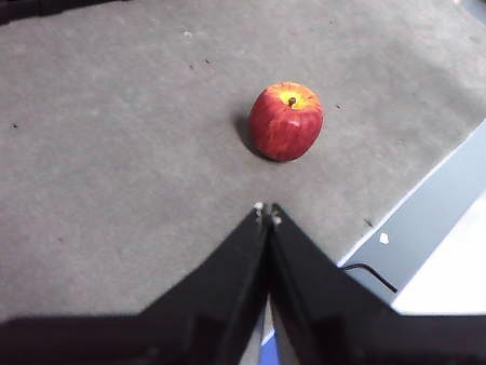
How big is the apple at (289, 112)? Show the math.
True size ≈ 7.9 cm
Edge pixels: (268, 155), (303, 85)
Size in the image = √((303 - 268)² + (155 - 85)²) = 78 px
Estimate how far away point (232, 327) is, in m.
0.079
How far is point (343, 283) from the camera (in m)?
0.088
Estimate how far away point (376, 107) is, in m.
0.625
